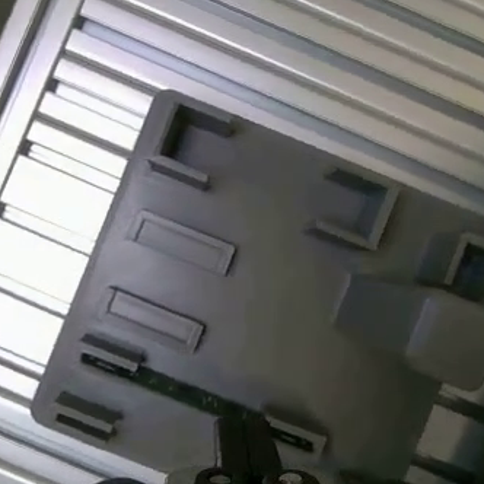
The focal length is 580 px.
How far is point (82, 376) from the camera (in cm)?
33.0
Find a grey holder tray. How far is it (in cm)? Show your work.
Location: (266, 276)
Endpoints: (93, 252), (438, 389)
Span in pixels = sqrt((438 - 93)**2 + (389 - 252)**2) = 371 px
Actual span ~ 21.7 cm
Depth = focal length * actual span / span in pixels = 580 * 21.7 / 371 = 33.9 cm
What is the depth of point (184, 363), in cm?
33.0
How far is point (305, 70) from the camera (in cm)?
33.8
